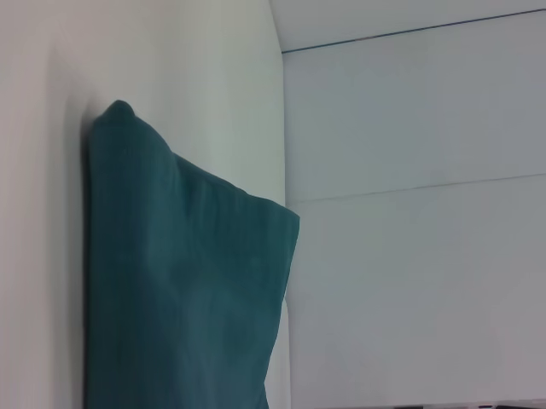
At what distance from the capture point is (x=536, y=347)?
2.553 ft

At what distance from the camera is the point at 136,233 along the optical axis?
245 millimetres

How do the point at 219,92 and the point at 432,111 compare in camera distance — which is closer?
the point at 219,92

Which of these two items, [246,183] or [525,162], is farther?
[525,162]

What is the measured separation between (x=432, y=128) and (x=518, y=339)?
1.331 feet

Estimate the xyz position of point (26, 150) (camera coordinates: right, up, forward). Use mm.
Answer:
(-102, 25, 223)

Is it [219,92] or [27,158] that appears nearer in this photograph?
[27,158]

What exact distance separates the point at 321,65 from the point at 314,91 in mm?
68

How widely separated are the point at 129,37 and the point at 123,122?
0.371 ft

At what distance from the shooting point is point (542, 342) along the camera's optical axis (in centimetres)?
77.9

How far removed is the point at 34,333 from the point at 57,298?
0.062 ft

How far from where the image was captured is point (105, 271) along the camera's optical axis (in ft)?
0.800

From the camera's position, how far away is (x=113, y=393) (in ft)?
0.780

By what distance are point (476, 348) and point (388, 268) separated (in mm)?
179

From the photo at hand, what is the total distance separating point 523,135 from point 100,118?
87.0 cm

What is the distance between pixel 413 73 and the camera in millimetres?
1047

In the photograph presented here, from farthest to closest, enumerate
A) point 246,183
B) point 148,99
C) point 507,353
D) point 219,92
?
point 507,353
point 246,183
point 219,92
point 148,99

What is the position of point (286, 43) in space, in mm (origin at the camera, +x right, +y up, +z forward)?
(41, 356, 1121)

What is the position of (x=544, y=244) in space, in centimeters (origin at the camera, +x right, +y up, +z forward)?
(44.5, -5.8, 84.3)

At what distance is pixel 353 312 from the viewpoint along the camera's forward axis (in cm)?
86.2

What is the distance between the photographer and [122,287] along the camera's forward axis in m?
0.241

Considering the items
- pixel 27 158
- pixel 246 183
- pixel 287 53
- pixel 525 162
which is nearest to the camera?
pixel 27 158

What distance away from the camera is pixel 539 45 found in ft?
3.305
